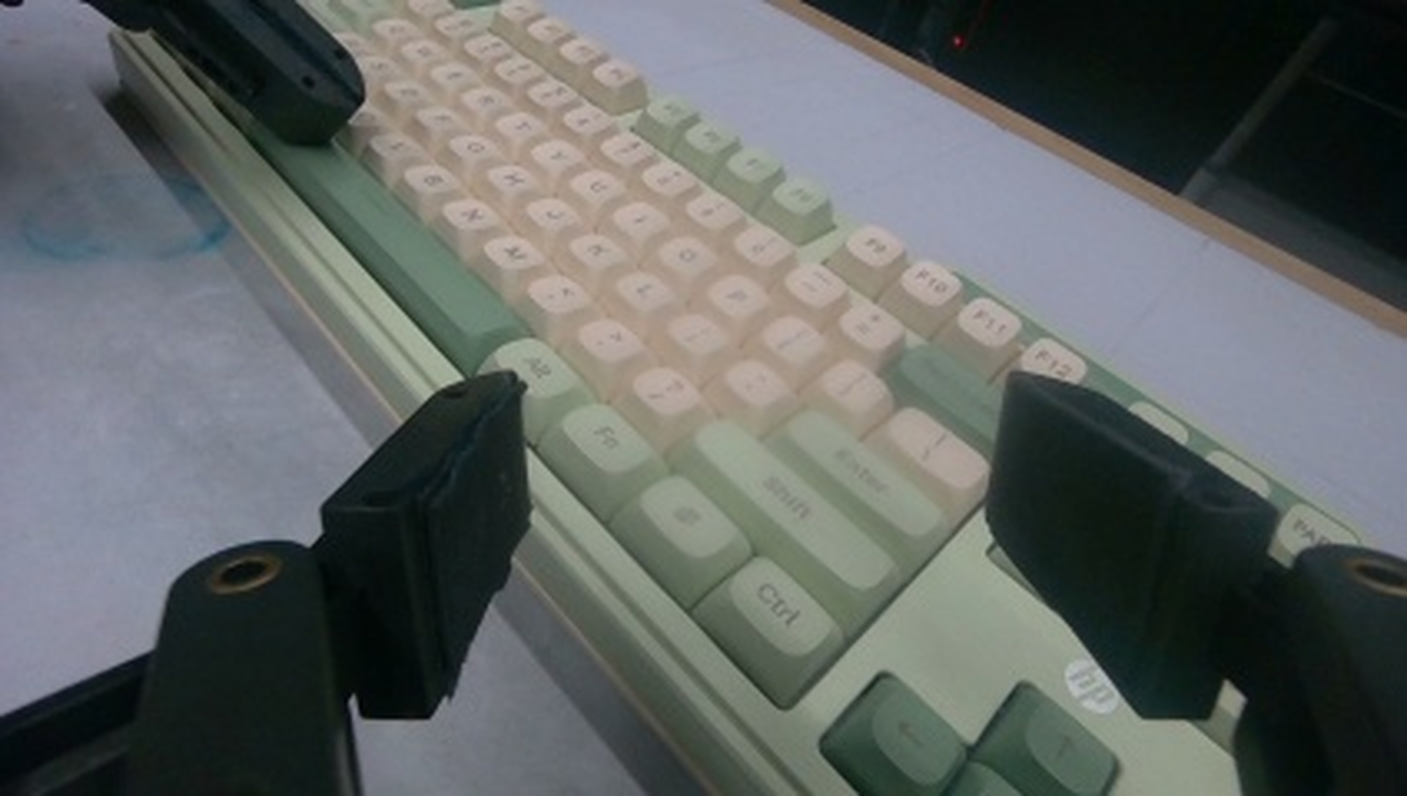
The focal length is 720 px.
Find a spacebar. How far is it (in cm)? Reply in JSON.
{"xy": [466, 323], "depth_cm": 15.9}
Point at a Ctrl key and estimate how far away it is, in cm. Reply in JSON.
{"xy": [764, 621], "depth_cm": 12.4}
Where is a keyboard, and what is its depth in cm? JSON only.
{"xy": [539, 223], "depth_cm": 18.8}
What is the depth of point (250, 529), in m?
0.144
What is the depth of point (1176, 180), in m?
1.400
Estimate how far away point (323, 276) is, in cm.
17.3
